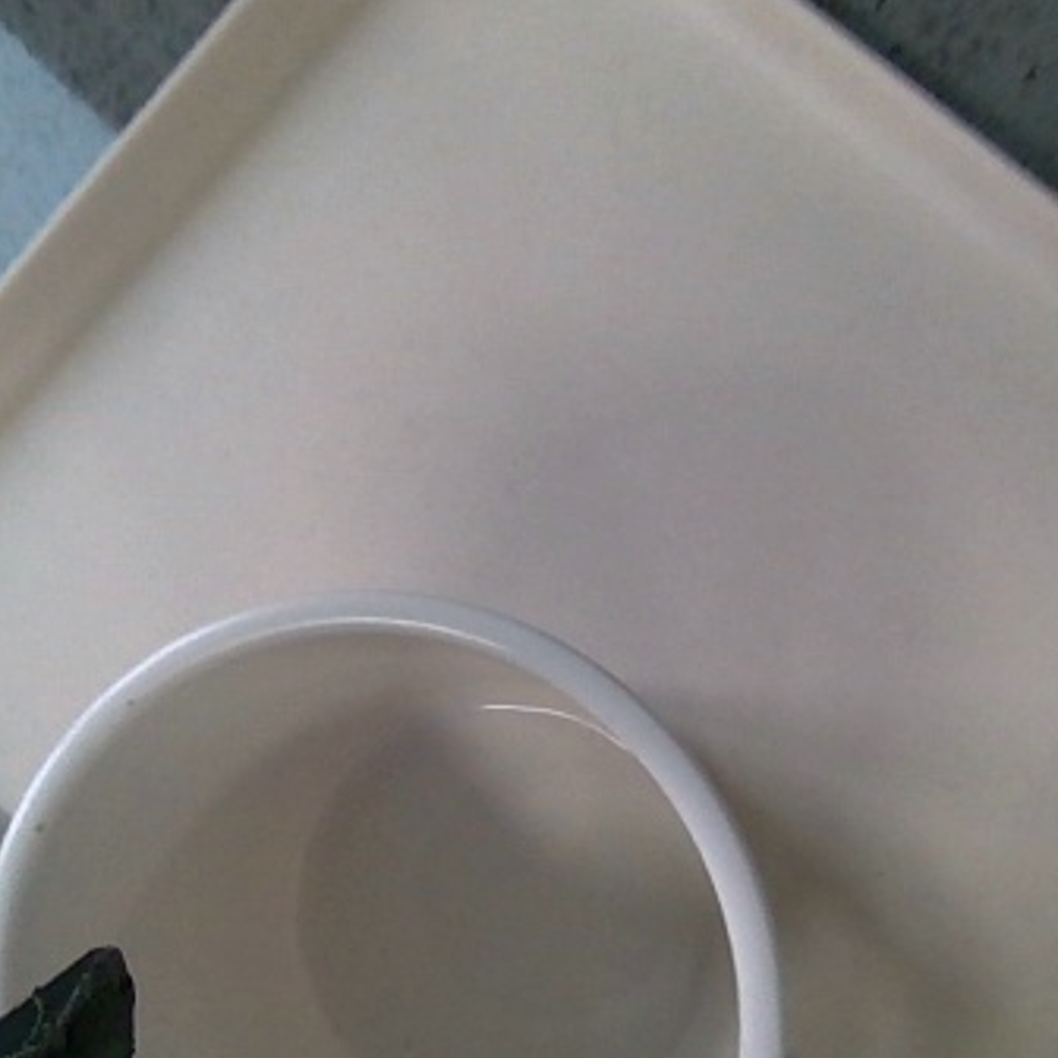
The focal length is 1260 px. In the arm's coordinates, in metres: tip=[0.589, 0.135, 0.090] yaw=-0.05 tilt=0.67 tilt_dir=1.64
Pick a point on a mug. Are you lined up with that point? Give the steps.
Mug: pixel (436, 914)
Spot straight below the gripper: (658, 941)
Error right in the picture ≈ -0.039 m
Error up in the picture ≈ 0.003 m
Picture right, in the arm's axes = (cos(yaw), sin(yaw)) = (cos(-0.05), sin(-0.05)) = (0.999, -0.050)
Picture up, in the arm's axes = (-sin(yaw), cos(yaw)) = (0.050, 0.999)
Move = error right × picture right + error up × picture up = -0.039 × (0.999, -0.050) + 0.003 × (0.050, 0.999) = (-0.039, 0.005) m
Goal = tip + move = (0.589, 0.135) + (-0.039, 0.005) = (0.550, 0.140) m
Distance to move = √((-0.039)² + 0.005²) = 0.039 m
Lined up (within 0.02 m)? 0.039 ≥ 0.02, so no
